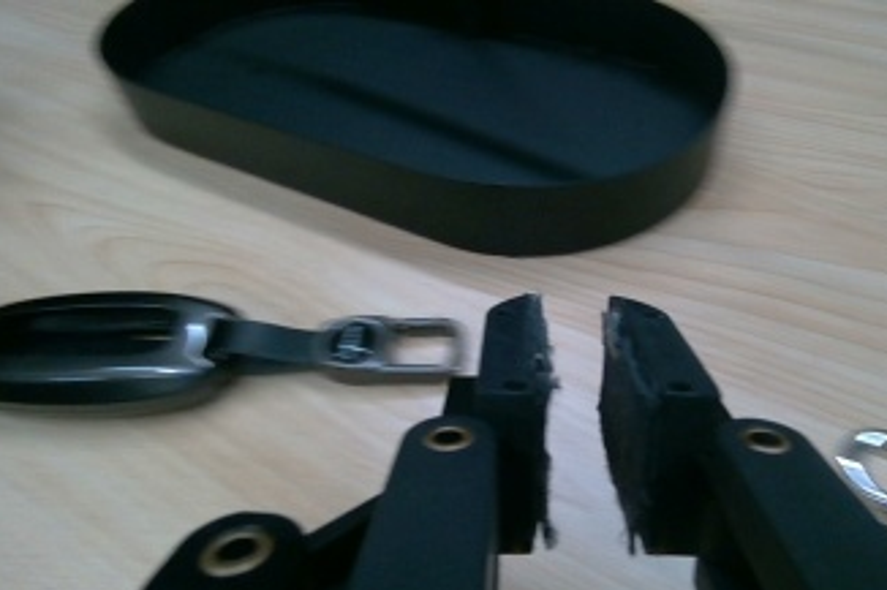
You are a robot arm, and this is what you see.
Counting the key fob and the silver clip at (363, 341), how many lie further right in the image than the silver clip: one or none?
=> None.
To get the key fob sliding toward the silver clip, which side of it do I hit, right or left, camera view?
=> Left.
